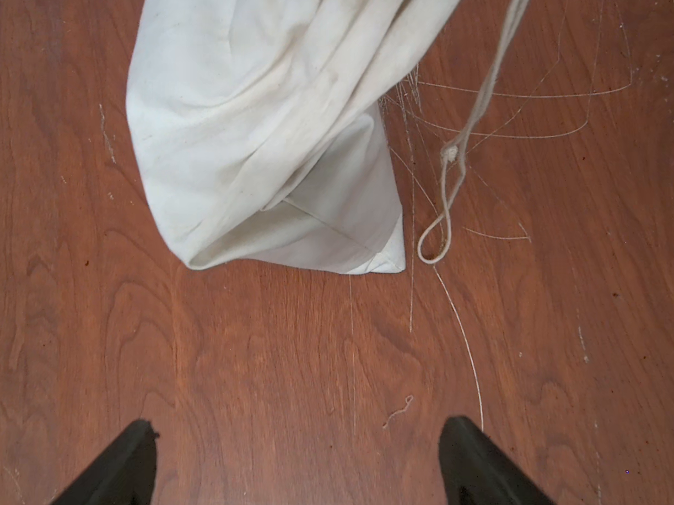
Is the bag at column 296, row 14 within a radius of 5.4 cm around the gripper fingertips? no
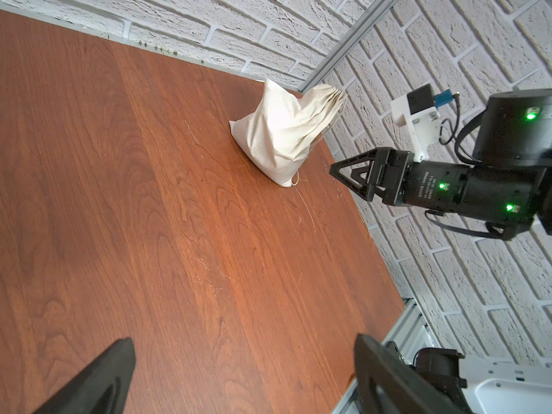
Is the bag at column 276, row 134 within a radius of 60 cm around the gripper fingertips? yes
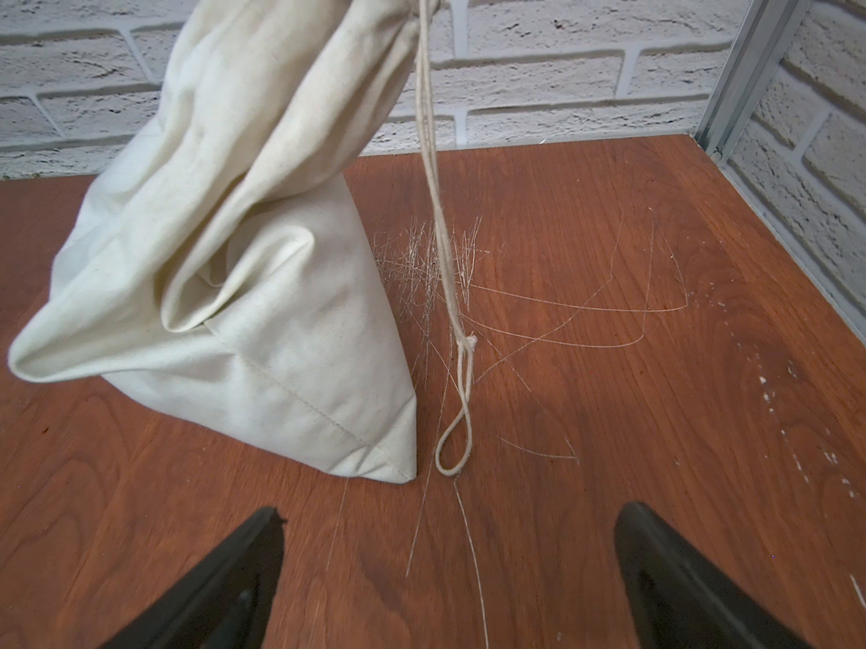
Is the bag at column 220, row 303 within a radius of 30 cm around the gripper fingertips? yes
